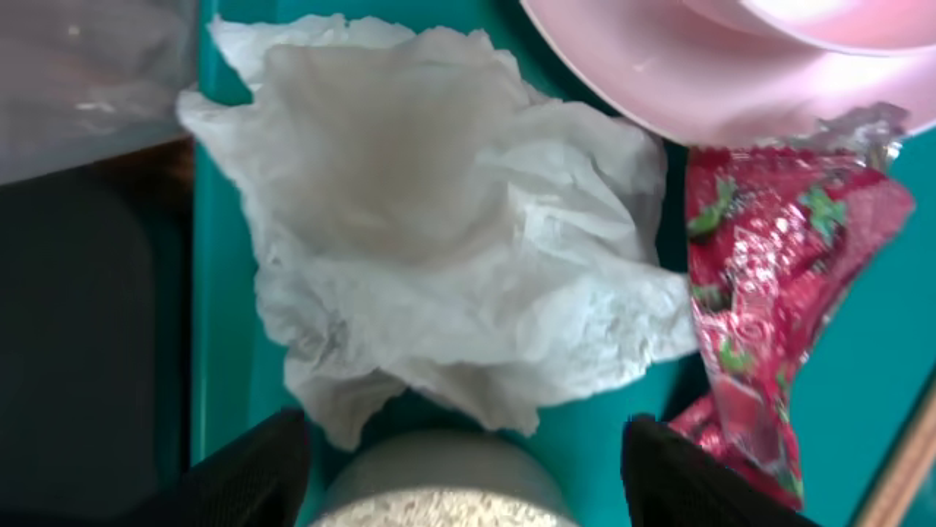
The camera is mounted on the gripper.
Does the crumpled white tissue near (424, 251) lie off the gripper's aim line by more than 0.5 inches? (yes/no)
=> yes
In the image, does the pink plate near (702, 59) appear up or down from the whitish bowl near (438, 491)?
=> up
Is the red wrapper near (761, 293) on the left-hand side of the gripper? (yes/no)
=> no
Getting the pink plate near (702, 59) to the crumpled white tissue near (424, 251) means moving it which way on screen, right or left?
=> left
